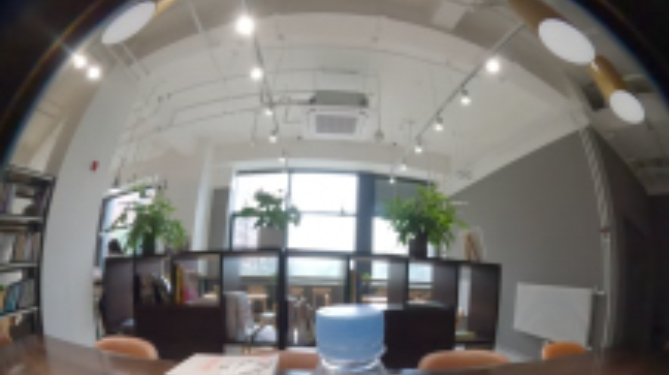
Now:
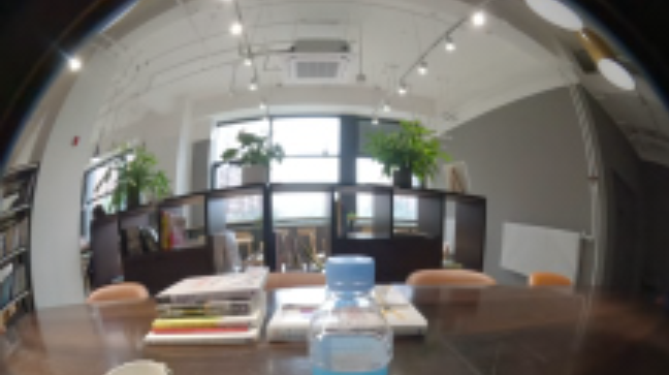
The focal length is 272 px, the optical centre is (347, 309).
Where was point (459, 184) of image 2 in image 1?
[475, 252]
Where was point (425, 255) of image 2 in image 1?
[439, 323]
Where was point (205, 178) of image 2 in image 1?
[224, 227]
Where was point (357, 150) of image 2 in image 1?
[374, 209]
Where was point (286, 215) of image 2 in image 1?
[301, 273]
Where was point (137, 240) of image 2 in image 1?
[150, 288]
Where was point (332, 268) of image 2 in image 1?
moved
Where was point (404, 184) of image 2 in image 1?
[419, 253]
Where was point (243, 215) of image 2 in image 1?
[259, 268]
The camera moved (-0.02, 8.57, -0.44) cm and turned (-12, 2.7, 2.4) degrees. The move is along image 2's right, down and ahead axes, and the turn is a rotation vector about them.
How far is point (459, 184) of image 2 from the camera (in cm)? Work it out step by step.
Same point in image 1: (475, 252)
Lens distortion: too large to triangulate
Estimated depth ~ 174.4 cm
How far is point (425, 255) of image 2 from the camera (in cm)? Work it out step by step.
Same point in image 1: (439, 323)
Lens distortion: small
Corrected for the turn = (439, 323) rotated by (12, -2.7, -2.4) degrees = (425, 262)
Shift in y = 262 - 255 = 7 px, too small to triangulate
Estimated depth ~ 171.0 cm
